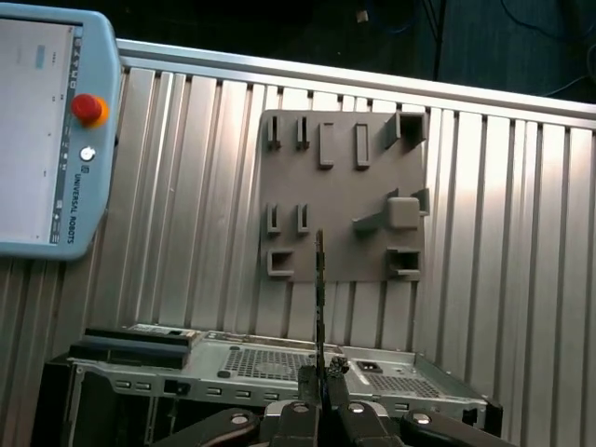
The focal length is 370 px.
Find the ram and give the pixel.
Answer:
[318, 290]

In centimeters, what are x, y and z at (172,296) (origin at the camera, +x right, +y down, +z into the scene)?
(-15.1, 8.3, 44.8)

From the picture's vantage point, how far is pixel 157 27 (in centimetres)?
130.6

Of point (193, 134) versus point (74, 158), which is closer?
point (74, 158)

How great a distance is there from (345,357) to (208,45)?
49.25 inches

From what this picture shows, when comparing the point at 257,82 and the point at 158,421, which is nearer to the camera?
the point at 158,421

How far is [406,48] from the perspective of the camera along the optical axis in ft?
4.44

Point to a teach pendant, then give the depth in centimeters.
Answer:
(47, 140), 42.1 centimeters

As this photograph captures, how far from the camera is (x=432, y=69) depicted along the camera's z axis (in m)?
1.35

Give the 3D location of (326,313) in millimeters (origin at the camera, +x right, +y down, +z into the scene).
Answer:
(37, 106, 461)

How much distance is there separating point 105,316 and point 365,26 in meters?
1.34

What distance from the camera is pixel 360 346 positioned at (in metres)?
0.46

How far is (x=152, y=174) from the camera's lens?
0.46 meters

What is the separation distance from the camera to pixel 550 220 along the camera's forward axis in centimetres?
48.6

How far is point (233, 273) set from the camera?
1.493ft

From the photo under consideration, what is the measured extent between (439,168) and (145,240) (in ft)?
1.26

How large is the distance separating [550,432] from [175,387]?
47.4cm

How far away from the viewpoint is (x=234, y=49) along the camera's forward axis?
1.31 metres

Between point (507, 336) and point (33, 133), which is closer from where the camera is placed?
point (33, 133)
